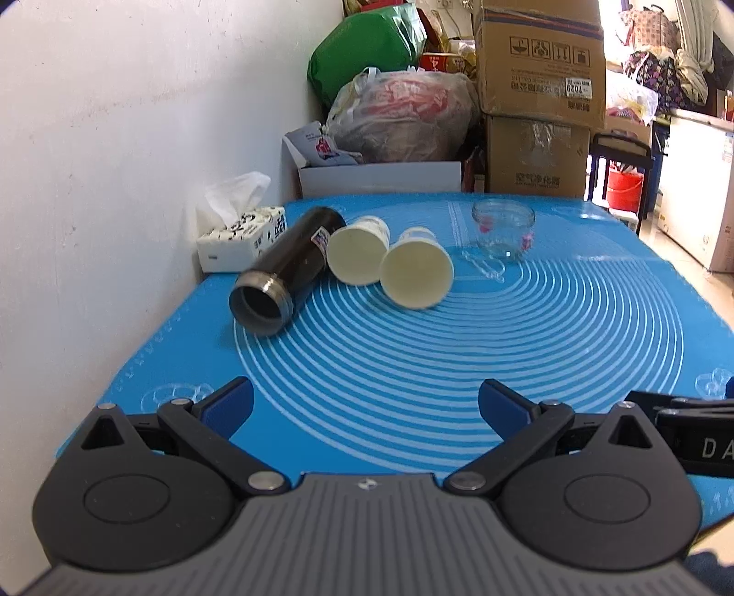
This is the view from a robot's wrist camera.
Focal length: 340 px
### For my lab report, what is the width of the black flask? Round it. Say it as you would aloud.
six centimetres

### Which lies at the greater depth: the black flask or the tissue box?
the tissue box

